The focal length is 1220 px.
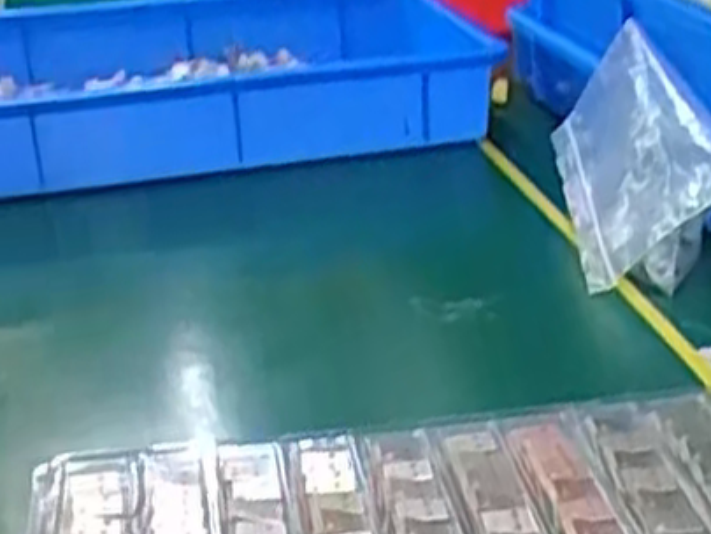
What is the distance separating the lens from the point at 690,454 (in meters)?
0.45

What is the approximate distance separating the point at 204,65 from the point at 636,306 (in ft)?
1.54

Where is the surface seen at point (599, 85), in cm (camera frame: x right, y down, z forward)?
(16.1, -12.0, 80.6)

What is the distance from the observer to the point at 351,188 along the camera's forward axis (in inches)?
36.70

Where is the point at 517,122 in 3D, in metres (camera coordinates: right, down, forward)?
(0.140, -0.126, 1.062)

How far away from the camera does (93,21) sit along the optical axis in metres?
1.11

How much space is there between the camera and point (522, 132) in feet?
3.49

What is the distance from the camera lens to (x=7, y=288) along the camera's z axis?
0.81m

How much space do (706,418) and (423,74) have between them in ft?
1.57

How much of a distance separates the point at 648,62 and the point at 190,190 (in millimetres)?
355

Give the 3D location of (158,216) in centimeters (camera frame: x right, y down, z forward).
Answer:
(-14.6, -3.7, 91.1)

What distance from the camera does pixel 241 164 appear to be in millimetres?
958

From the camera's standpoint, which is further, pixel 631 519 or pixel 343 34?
pixel 343 34

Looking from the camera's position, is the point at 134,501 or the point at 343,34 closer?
the point at 134,501

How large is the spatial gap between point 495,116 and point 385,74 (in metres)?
0.13

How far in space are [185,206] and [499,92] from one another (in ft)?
1.02

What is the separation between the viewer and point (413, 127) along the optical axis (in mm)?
907

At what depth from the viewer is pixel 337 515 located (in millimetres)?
424

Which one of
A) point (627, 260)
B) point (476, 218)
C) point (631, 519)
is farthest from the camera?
point (476, 218)

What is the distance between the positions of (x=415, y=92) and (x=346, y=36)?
24.2 cm

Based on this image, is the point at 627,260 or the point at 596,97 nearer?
the point at 627,260

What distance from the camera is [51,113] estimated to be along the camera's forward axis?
864 mm

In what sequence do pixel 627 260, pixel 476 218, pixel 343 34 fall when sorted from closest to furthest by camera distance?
1. pixel 627 260
2. pixel 476 218
3. pixel 343 34
